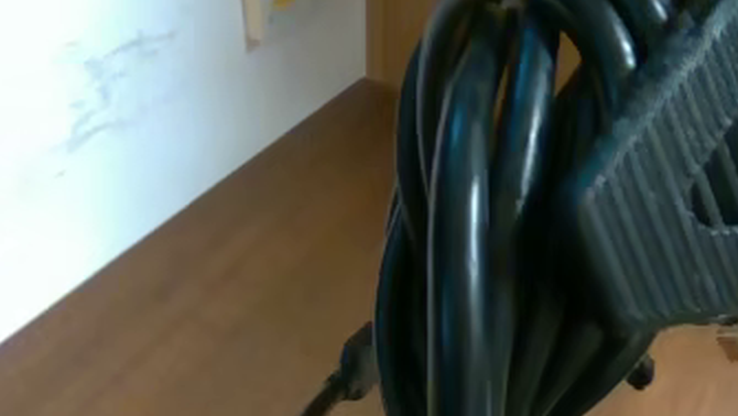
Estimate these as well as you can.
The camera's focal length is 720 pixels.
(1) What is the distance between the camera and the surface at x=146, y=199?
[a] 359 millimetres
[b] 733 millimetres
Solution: b
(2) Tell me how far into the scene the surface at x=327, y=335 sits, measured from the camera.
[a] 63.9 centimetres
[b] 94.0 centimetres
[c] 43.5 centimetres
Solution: a
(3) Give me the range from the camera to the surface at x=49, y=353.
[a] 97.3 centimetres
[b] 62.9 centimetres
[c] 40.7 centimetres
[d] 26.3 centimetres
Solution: b
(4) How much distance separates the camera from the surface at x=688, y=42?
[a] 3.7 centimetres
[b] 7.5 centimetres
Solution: b
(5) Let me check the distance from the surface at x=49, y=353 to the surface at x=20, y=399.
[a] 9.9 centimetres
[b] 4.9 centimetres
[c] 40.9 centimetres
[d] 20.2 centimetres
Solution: b
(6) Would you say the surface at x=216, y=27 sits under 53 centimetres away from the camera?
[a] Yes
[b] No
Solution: b
